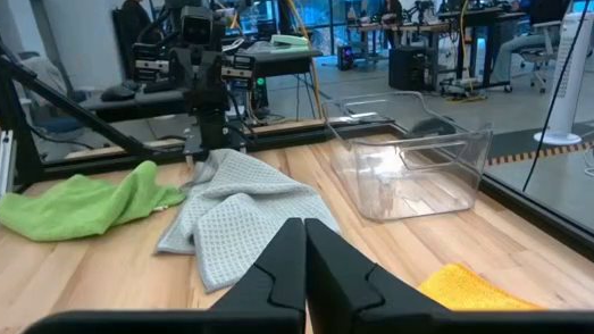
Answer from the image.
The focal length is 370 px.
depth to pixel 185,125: 1025mm.
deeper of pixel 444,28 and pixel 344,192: Pixel 444,28.
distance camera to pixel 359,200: 474mm.
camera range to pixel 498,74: 4235mm.
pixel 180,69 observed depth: 525mm.
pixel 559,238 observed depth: 406mm.
